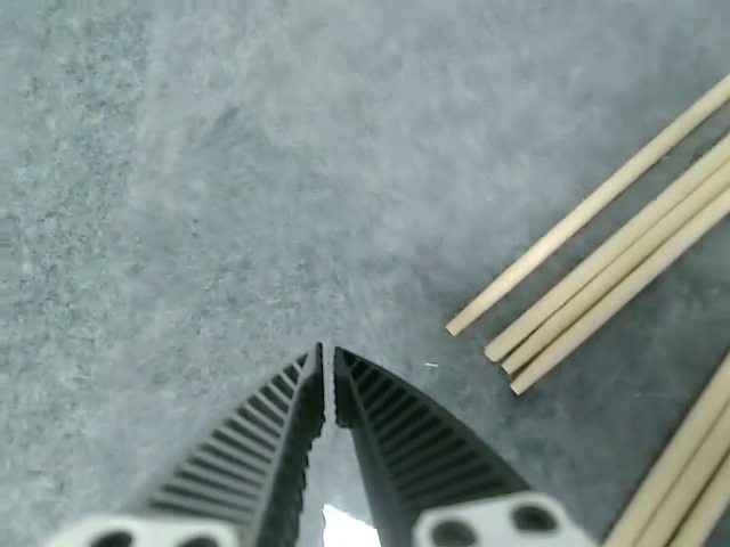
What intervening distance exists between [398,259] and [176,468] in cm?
10.8

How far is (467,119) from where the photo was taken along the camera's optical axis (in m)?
0.182

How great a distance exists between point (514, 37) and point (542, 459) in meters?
0.142

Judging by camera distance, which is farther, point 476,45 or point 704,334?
point 476,45

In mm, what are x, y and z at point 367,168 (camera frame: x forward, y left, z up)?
(190, -2, 39)

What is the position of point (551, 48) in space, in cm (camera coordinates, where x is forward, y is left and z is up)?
(17.9, -6.5, 7.8)

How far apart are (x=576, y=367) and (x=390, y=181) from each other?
0.087 m

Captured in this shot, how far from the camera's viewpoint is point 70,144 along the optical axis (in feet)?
0.774

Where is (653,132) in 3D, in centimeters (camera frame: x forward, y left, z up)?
(16.3, -9.1, 4.5)

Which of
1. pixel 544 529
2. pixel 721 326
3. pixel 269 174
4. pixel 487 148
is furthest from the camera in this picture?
pixel 269 174

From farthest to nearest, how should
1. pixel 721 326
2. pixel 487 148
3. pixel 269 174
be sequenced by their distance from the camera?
pixel 269 174 → pixel 487 148 → pixel 721 326

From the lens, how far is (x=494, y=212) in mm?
173

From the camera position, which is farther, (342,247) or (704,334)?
(342,247)

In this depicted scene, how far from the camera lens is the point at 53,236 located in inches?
8.97

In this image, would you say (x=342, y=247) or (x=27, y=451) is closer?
(x=342, y=247)

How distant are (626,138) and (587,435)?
0.094m

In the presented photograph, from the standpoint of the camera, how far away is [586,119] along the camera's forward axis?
0.558ft

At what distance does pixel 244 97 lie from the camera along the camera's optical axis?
213 millimetres

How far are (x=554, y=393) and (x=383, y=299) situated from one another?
6.2cm

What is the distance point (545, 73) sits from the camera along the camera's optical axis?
6.99 inches

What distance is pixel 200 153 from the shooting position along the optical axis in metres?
0.213

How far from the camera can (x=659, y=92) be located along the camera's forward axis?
0.541ft
